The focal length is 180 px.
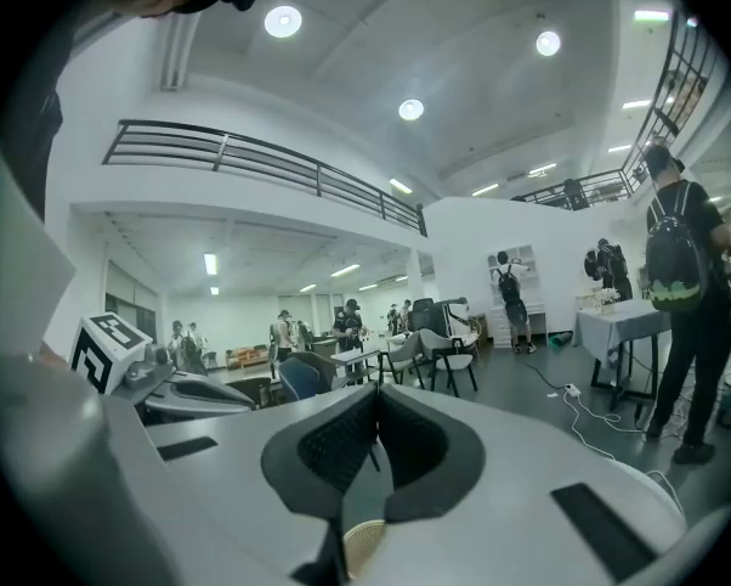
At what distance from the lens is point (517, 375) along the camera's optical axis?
5.916 feet

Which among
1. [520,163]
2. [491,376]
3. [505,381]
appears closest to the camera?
[505,381]

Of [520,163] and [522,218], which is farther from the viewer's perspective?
[520,163]

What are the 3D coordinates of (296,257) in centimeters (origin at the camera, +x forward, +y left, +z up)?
(420.9, 163.8, 84.9)

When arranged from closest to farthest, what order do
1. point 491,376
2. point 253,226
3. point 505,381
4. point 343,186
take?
point 505,381 < point 491,376 < point 253,226 < point 343,186

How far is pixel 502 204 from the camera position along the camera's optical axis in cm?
326.5

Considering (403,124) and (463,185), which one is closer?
(403,124)

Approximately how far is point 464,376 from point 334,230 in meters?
2.937

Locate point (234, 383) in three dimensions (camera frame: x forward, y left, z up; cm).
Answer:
(118.0, 101.7, -69.6)

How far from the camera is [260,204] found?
6.509 feet

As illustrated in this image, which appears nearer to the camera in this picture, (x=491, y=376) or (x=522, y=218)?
(x=491, y=376)

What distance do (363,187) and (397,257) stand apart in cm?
201.5

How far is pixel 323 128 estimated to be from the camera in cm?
342.6

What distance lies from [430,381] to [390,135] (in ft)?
19.783

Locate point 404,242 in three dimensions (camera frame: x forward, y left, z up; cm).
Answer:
(395.2, -87.7, 113.0)

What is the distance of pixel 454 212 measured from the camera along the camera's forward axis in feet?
13.560

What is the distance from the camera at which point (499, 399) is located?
1462 mm

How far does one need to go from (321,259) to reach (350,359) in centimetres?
282.7

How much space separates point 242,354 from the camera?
5.019m

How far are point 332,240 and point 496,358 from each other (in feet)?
12.498

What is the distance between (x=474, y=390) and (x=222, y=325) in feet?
22.697

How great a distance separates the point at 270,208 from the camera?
206.5 centimetres

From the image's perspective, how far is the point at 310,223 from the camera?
247.6 centimetres
